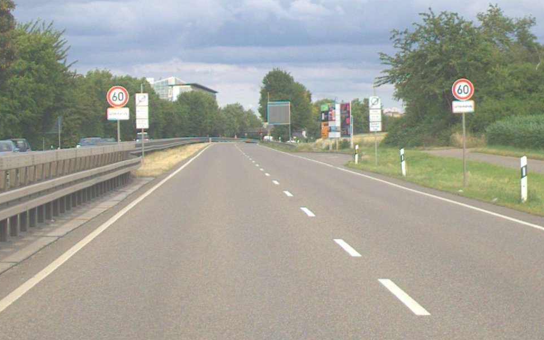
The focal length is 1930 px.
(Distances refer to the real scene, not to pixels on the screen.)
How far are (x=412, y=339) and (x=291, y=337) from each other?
875mm

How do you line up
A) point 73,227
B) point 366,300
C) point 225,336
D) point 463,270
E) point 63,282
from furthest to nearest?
point 73,227 > point 463,270 > point 63,282 > point 366,300 > point 225,336

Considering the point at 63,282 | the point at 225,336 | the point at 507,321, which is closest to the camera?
the point at 225,336

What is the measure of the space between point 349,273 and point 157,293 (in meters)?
3.37

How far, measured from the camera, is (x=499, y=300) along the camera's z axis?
17.2 meters

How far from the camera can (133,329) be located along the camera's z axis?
572 inches

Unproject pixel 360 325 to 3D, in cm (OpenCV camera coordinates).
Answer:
(69, 120, 1503)

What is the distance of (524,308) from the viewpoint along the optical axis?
16.6 meters

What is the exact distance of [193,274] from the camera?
65.6ft

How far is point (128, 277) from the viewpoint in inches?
775

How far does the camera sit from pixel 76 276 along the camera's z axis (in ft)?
64.4

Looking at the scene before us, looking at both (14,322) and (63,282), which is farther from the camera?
(63,282)

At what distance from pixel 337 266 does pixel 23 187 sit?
532 cm

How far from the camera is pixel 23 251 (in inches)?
917

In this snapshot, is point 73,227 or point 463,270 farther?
point 73,227

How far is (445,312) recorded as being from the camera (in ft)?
53.0

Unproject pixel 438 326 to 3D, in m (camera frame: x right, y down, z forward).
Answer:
(1.28, 1.20, 14.89)

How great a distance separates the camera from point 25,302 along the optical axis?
16.7 m

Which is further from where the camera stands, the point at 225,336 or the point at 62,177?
the point at 62,177

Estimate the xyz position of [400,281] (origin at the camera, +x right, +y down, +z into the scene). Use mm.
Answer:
(1279, 1105, 19219)

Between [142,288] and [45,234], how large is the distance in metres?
9.25

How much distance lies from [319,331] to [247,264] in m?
6.97

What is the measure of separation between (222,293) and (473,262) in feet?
17.3
